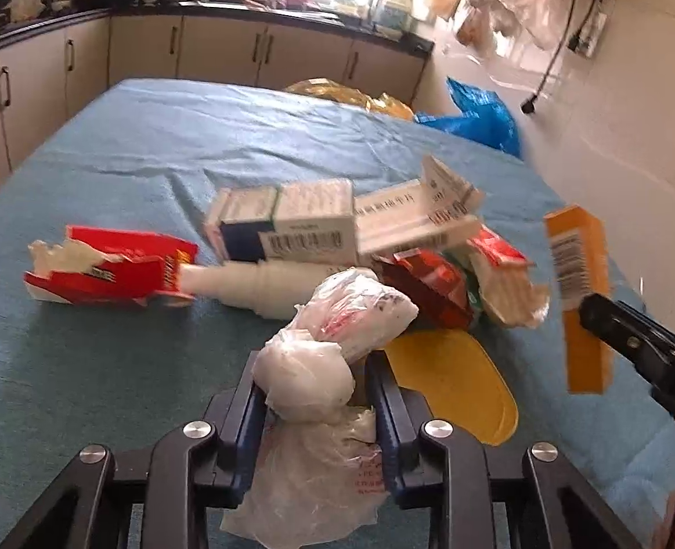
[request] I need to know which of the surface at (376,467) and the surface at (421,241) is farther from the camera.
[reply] surface at (421,241)
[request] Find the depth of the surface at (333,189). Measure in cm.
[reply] 18.3
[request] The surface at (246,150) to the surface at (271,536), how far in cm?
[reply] 30.3
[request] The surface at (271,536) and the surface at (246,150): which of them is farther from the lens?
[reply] surface at (246,150)
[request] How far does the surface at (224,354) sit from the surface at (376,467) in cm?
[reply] 9.4
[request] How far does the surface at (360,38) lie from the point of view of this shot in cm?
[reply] 127.7
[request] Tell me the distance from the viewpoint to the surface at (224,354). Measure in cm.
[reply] 15.7
